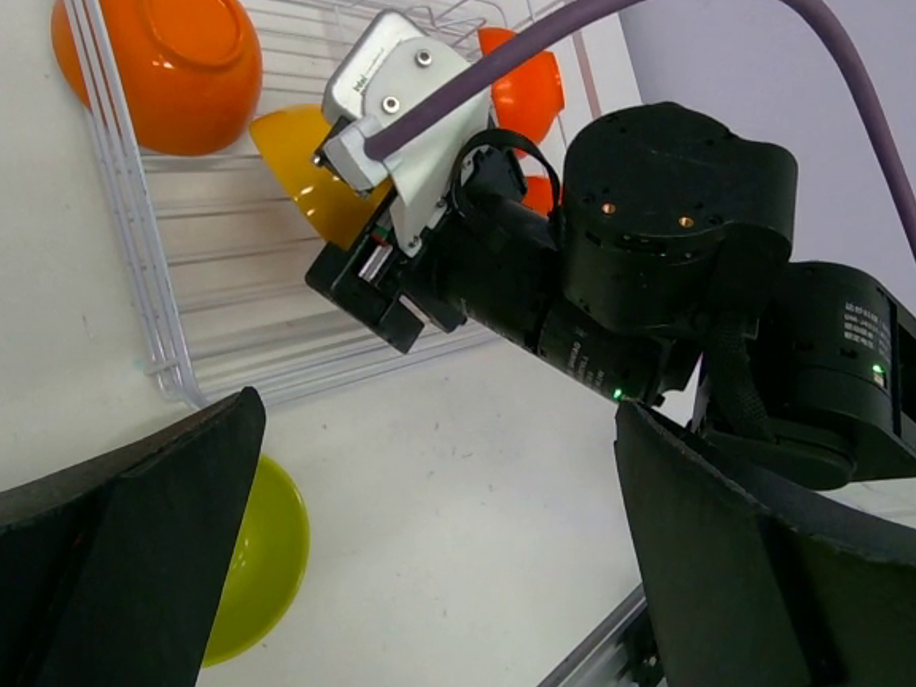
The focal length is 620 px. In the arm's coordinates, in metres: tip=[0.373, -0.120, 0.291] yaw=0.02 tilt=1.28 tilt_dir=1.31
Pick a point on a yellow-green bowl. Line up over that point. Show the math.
Yellow-green bowl: at (271, 547)
Going straight down, the gripper lands at: (122, 466)
Offset right in the image ≈ 0.081 m
Offset up in the image ≈ -0.043 m
Image right, in the arm's axes = (cos(yaw), sin(yaw)) = (cos(0.02), sin(0.02)) = (1.000, 0.020)
Image up, in the arm's axes = (-sin(yaw), cos(yaw)) = (-0.020, 1.000)
Move = offset right · image right + offset up · image up = 0.081 · (1.000, 0.020) + (-0.043) · (-0.020, 1.000) = (0.082, -0.041) m
Goal = tip + move = (0.373, -0.120) + (0.082, -0.041) = (0.455, -0.161) m
Length of the move = √(0.082² + (-0.041)²) = 0.092 m
Lined up to begin with (within 0.02 m)? 0.092 ≥ 0.02, so no
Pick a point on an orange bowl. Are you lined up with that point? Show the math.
Orange bowl: at (183, 37)
Going straight down, the gripper lands at: (122, 466)
Offset right in the image ≈ -0.027 m, ignoring height (the point only appears right of the landing spot because of the viewpoint)
Offset up in the image ≈ 0.221 m
Image right, in the arm's axes = (cos(yaw), sin(yaw)) = (cos(0.02), sin(0.02)) = (1.000, 0.020)
Image up, in the arm's axes = (-sin(yaw), cos(yaw)) = (-0.020, 1.000)
Move = offset right · image right + offset up · image up = -0.027 · (1.000, 0.020) + 0.221 · (-0.020, 1.000) = (-0.031, 0.220) m
Goal = tip + move = (0.373, -0.120) + (-0.031, 0.220) = (0.342, 0.100) m
Length of the move = √((-0.031)² + 0.220²) = 0.222 m
Lined up (within 0.02 m)? 0.222 ≥ 0.02, so no
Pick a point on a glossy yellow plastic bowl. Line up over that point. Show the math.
Glossy yellow plastic bowl: at (290, 134)
Going straight down, the gripper lands at: (122, 466)
Offset right in the image ≈ 0.022 m
Offset up in the image ≈ 0.164 m
Image right, in the arm's axes = (cos(yaw), sin(yaw)) = (cos(0.02), sin(0.02)) = (1.000, 0.020)
Image up, in the arm's axes = (-sin(yaw), cos(yaw)) = (-0.020, 1.000)
Move = offset right · image right + offset up · image up = 0.022 · (1.000, 0.020) + 0.164 · (-0.020, 1.000) = (0.019, 0.164) m
Goal = tip + move = (0.373, -0.120) + (0.019, 0.164) = (0.392, 0.044) m
Length of the move = √(0.019² + 0.164²) = 0.165 m
Lined up to begin with (within 0.02 m)? 0.165 ≥ 0.02, so no
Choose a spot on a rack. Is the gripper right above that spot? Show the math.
Rack: at (218, 248)
Going straight down, the gripper lands at: (122, 466)
Offset right in the image ≈ 0.035 m
Offset up in the image ≈ 0.142 m
Image right, in the arm's axes = (cos(yaw), sin(yaw)) = (cos(0.02), sin(0.02)) = (1.000, 0.020)
Image up, in the arm's axes = (-sin(yaw), cos(yaw)) = (-0.020, 1.000)
Move = offset right · image right + offset up · image up = 0.035 · (1.000, 0.020) + 0.142 · (-0.020, 1.000) = (0.032, 0.143) m
Goal = tip + move = (0.373, -0.120) + (0.032, 0.143) = (0.405, 0.023) m
Length of the move = √(0.032² + 0.143²) = 0.147 m
Lined up (within 0.02 m)? 0.147 ≥ 0.02, so no
